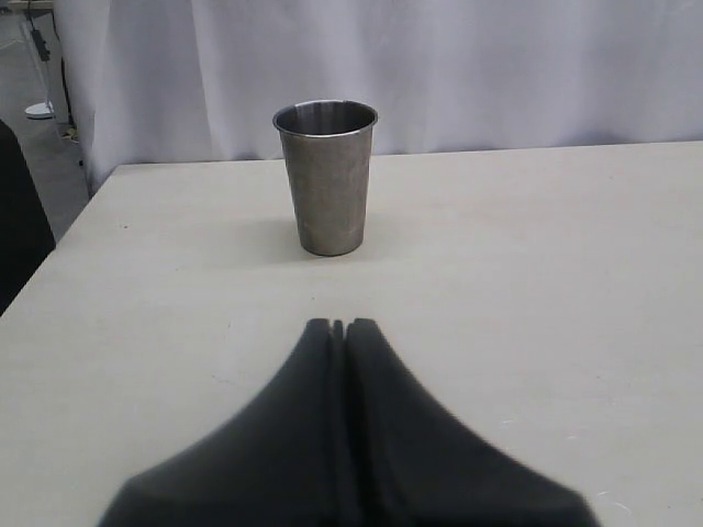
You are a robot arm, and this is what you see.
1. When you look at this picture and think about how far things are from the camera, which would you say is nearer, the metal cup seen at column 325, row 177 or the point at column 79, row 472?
The point at column 79, row 472
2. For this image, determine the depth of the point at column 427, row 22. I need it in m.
About 0.61 m
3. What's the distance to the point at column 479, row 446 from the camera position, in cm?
About 7 cm
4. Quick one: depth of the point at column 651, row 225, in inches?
About 20 in
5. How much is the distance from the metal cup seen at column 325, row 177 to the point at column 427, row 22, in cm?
About 28 cm
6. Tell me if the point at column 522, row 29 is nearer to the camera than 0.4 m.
No
